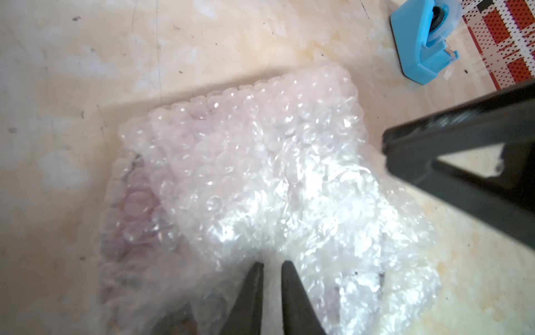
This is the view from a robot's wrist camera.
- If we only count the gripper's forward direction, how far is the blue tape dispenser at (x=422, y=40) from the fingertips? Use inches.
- Roughly 8 inches.
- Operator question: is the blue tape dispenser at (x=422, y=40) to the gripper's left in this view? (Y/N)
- N.
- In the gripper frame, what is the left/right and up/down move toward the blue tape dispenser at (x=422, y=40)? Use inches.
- Right: 7 inches, then up: 4 inches.
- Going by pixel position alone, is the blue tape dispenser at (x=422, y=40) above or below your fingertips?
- Above.
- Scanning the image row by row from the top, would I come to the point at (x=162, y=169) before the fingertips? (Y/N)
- Y.
